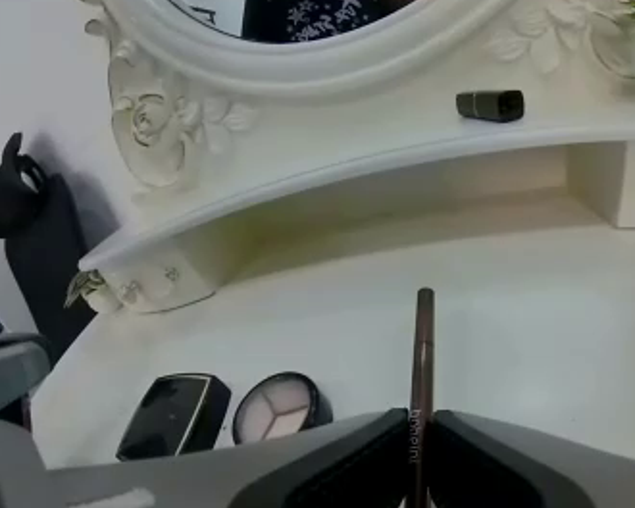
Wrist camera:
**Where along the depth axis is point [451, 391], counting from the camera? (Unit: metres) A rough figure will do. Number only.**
0.12

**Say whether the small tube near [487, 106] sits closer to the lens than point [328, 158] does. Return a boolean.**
True

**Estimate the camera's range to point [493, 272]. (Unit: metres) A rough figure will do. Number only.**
0.17

